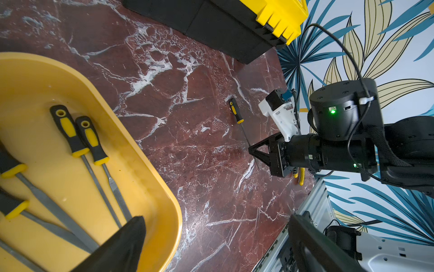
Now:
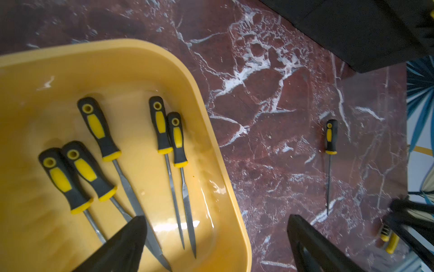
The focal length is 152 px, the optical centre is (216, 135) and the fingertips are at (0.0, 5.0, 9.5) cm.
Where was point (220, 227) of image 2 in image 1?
[158, 206]
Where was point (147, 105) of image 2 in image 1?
[48, 114]
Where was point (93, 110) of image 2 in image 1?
out of view
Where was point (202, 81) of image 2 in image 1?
[108, 87]
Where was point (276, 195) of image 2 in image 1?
[205, 167]
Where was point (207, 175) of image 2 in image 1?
[132, 165]
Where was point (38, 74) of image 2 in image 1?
out of view
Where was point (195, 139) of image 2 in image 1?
[111, 136]
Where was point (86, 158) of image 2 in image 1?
out of view
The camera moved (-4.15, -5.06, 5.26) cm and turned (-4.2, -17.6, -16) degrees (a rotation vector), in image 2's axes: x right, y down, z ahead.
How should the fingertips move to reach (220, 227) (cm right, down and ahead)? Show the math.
In image 1: (158, 206)
Lens distortion: small
Without the rotation = (158, 206) rotated by (4.2, 17.6, 16) degrees = (194, 177)
Parallax in y = 177 − 227 = -50 px
Pixels from centre = 177 − 135 = 42 px
Depth = (focal length × move down − pixels from centre × move ahead) ÷ parallax = (152 × (-5.06) − 42 × 5.26) ÷ (-50) = (-769.12 − 220.92) ÷ (-50) = -990.04 ÷ (-50) = 19.8 cm
Right of the camera ≈ 0.5 cm
Down from the camera ≈ 11.2 cm
From the fingertips = (right, down, depth) − fingertips = (0.5, 11.2, 19.8) − (0.0, 5.0, 9.5) = (0.5, 6.2, 10.3) cm
If I closed now, would that point be between the fingertips? no
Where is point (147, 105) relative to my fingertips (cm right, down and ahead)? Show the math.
In image 1: (48, 114)
Lens distortion: small
Without the rotation = (48, 114) rotated by (4.2, 17.6, 16) degrees = (135, 78)
Parallax in y = 78 − 105 = -27 px
Pixels from centre = 78 − 135 = -57 px
Depth = (focal length × move down − pixels from centre × move ahead) ÷ parallax = (152 × (-5.06) − (-57) × 5.26) ÷ (-27) = (-769.12 − (-299.82)) ÷ (-27) = -469.3 ÷ (-27) = 17.4 cm
Right of the camera ≈ -8.0 cm
Down from the camera ≈ -3.2 cm
From the fingertips = (right, down, depth) − fingertips = (-8.0, -3.2, 17.4) − (0.0, 5.0, 9.5) = (-8.0, -8.2, 7.9) cm
If I closed now, would that point be between the fingertips? no
